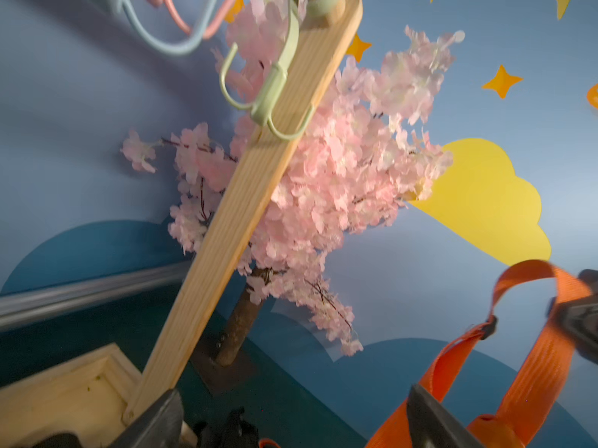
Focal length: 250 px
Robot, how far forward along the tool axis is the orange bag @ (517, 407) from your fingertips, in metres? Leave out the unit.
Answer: 0.049
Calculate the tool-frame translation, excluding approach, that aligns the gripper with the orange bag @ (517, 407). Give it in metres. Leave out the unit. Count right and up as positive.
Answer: [0.159, -0.091]
